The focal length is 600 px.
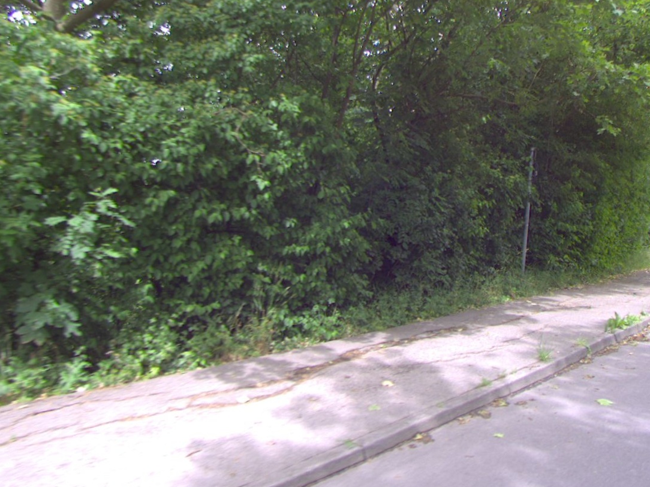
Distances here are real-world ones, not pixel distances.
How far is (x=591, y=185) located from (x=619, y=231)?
3.25 m

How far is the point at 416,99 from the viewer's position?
9.01 m

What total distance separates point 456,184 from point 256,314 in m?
4.30

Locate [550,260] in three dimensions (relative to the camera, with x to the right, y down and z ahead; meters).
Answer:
(4.85, 0.35, 12.70)

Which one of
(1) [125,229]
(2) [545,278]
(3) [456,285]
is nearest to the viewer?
(1) [125,229]

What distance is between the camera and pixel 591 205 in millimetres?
13809

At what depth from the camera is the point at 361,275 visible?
8312 millimetres

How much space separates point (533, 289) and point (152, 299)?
7.49 meters

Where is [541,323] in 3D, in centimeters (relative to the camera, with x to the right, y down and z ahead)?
(283, 100, 773)

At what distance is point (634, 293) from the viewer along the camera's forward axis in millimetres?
11168

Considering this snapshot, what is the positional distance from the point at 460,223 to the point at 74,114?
20.7 ft

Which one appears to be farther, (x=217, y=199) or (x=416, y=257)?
(x=416, y=257)

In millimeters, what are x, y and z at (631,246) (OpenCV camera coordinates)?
(9229, 79, 17764)

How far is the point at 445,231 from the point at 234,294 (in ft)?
12.0

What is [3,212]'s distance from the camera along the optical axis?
466 cm

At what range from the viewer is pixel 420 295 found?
9831mm

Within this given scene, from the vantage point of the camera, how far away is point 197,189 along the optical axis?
588cm

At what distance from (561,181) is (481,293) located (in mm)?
4977

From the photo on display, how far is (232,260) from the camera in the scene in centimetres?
621

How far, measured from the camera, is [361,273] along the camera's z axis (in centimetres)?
932

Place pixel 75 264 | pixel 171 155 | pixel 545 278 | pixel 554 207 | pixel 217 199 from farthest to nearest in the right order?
pixel 554 207, pixel 545 278, pixel 217 199, pixel 171 155, pixel 75 264

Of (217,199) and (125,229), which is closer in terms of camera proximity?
(125,229)

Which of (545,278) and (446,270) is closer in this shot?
(446,270)
